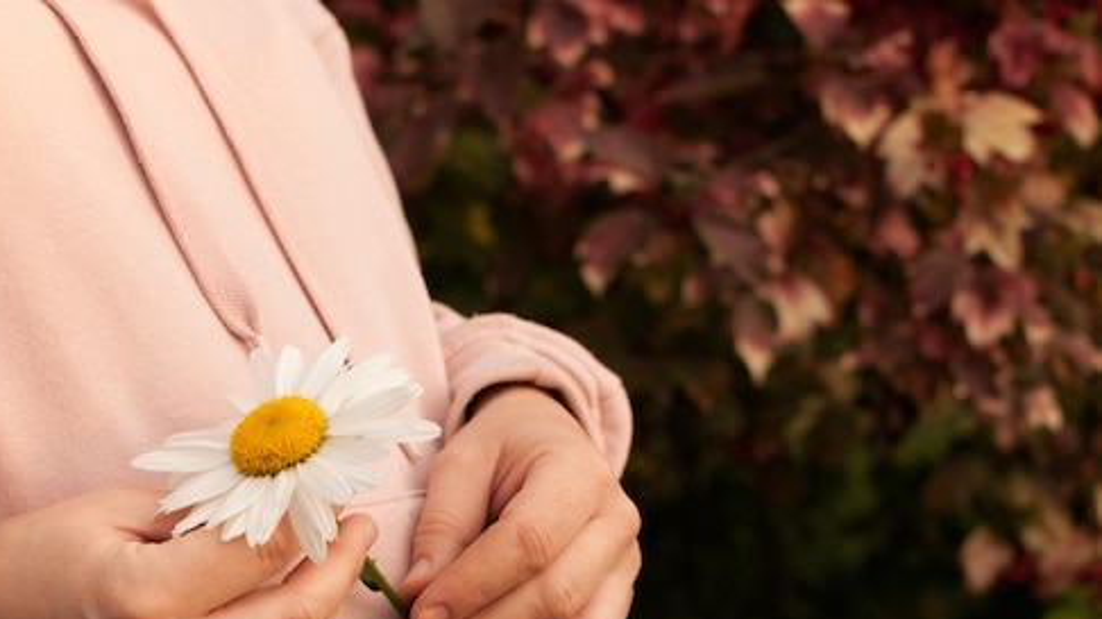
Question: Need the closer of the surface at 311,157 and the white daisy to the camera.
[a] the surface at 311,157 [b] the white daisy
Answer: [b]

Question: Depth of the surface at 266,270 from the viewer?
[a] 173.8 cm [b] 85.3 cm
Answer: [b]

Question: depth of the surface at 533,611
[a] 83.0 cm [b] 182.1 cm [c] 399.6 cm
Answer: [a]

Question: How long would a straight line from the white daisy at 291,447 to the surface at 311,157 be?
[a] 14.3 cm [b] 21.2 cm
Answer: [b]

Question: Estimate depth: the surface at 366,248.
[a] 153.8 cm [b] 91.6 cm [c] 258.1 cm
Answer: [b]

